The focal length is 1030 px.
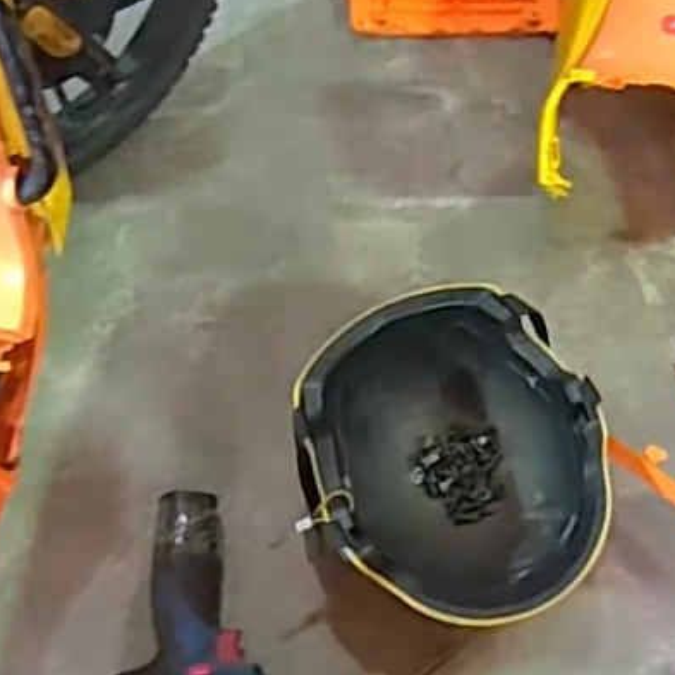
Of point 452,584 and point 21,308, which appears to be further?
point 452,584

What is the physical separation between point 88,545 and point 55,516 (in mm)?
40

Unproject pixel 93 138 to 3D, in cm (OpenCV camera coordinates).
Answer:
(-24.2, -19.9, 105.0)

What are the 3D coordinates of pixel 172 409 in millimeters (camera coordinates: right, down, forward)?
(-146, 64, 942)

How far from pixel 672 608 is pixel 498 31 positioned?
65.8cm

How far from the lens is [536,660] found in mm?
809

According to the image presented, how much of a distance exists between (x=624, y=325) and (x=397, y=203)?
10.18 inches

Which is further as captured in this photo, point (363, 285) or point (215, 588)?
point (363, 285)

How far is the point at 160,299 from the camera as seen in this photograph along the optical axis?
3.270 ft

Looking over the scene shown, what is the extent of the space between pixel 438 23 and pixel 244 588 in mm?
658

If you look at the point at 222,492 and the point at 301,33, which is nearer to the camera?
the point at 222,492

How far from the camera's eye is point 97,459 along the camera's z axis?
3.004ft

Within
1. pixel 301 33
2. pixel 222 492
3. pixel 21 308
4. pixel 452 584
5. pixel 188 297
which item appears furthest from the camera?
pixel 301 33

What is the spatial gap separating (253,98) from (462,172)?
0.776 feet

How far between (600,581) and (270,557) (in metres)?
0.27

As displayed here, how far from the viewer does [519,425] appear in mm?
793

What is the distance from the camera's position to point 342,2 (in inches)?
45.93

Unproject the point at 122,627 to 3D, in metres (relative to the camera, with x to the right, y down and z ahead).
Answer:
(-0.171, 0.232, 0.849)

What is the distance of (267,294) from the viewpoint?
100.1 centimetres

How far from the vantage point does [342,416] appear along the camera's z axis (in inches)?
32.14

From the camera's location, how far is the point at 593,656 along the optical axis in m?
0.81

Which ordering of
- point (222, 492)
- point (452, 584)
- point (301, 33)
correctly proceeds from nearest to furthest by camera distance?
1. point (452, 584)
2. point (222, 492)
3. point (301, 33)

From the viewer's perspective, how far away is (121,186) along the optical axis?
105.1 cm
